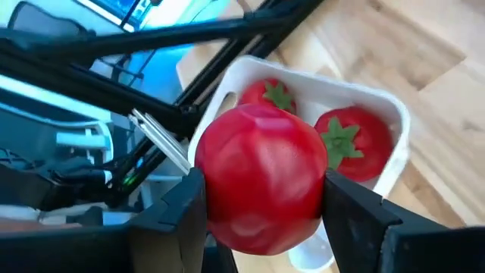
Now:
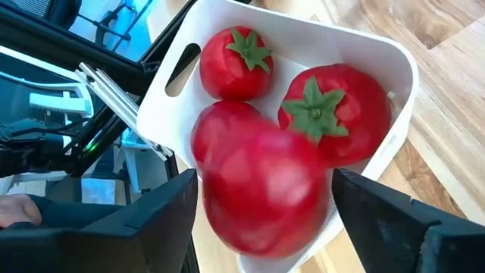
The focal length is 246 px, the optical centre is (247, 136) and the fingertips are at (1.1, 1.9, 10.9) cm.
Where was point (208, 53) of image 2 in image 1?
[245, 99]
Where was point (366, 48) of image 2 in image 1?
[371, 98]
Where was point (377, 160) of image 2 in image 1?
[385, 176]
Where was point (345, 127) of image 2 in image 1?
[361, 152]
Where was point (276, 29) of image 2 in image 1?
[299, 81]
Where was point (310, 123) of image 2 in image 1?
[333, 149]
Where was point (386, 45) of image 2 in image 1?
[384, 98]
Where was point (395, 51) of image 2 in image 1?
[391, 102]
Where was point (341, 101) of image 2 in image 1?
[357, 134]
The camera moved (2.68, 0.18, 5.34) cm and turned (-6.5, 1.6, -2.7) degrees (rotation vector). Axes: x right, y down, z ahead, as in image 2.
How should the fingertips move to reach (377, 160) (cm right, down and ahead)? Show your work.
In image 1: (385, 176)
Lens distortion: small
Without the rotation = (385, 176) rotated by (6.5, -1.6, 2.7) degrees = (373, 153)
Disparity in y = 153 - 160 = -7 px, too small to triangulate
Depth ≈ 10.5 cm
Right of the camera = (x - centre x) * depth / focal length = (377 - 247) * 10.5 / 246 = 5.5 cm
Down from the camera = (y - centre y) * depth / focal length = (160 - 136) * 10.5 / 246 = 1.0 cm
Offset = (right, down, depth) - fingertips = (5.5, 1.0, 10.5) - (1.1, 1.9, 10.9) = (4.4, -0.9, -0.4) cm
Would closing now pinch that exact spot? maybe
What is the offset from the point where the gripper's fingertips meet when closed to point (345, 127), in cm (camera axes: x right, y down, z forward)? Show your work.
In image 1: (361, 152)
Lens distortion: small
Without the rotation = (361, 152) rotated by (6.5, -1.6, 2.7) degrees = (352, 129)
Disparity in x = 352 - 345 = 7 px, too small to triangulate
Depth ≈ 12.8 cm
Right of the camera = (x - centre x) * depth / focal length = (345 - 247) * 12.8 / 246 = 5.1 cm
Down from the camera = (y - centre y) * depth / focal length = (127 - 136) * 12.8 / 246 = -0.5 cm
Offset = (right, down, depth) - fingertips = (5.1, -0.5, 12.8) - (1.1, 1.9, 10.9) = (4.0, -2.4, 1.9) cm
Would closing now pinch that exact spot? no
